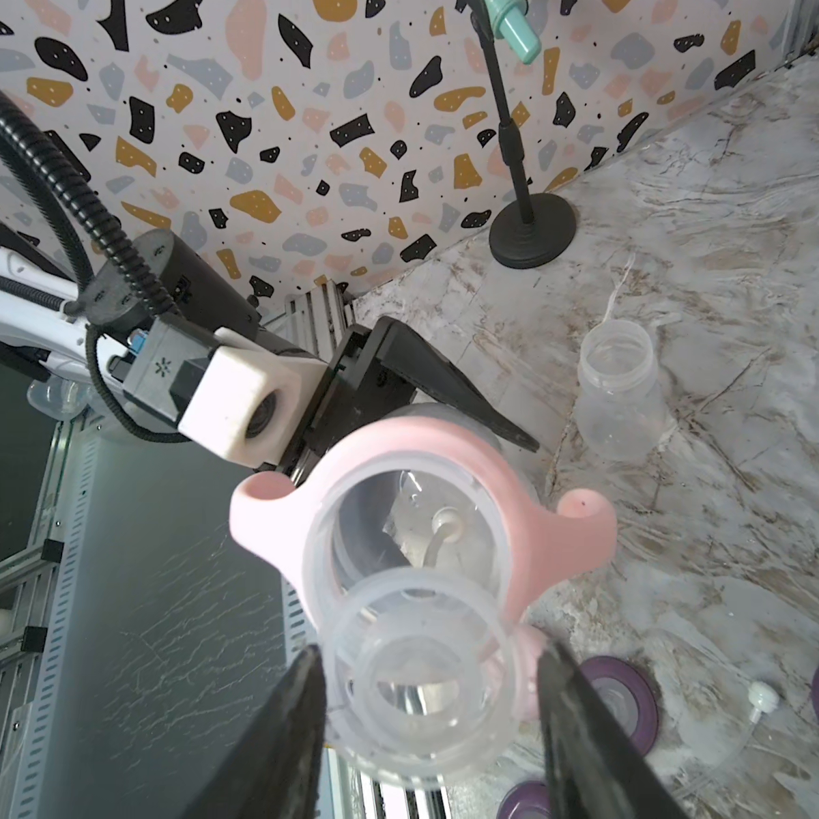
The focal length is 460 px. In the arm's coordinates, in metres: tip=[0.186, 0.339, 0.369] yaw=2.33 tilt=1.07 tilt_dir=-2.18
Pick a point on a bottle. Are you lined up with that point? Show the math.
Bottle: at (622, 416)
Spot straight below the gripper: (582, 711)
Gap right in the picture ≈ 0.071 m
Gap up in the picture ≈ 0.194 m
Picture right, in the arm's axes = (cos(yaw), sin(yaw)) = (cos(2.33), sin(2.33)) = (-0.688, 0.725)
Picture up, in the arm's axes = (-sin(yaw), cos(yaw)) = (-0.725, -0.688)
Move = gap right * picture right + gap up * picture up = 0.071 * (-0.688, 0.725) + 0.194 * (-0.725, -0.688) = (-0.189, -0.082) m
Target = tip + move = (0.186, 0.339) + (-0.189, -0.082) = (-0.003, 0.257) m
Distance to move = sqrt((-0.189)^2 + (-0.082)^2) = 0.206 m
Lined up (within 0.02 m)? 0.206 >= 0.02, so no
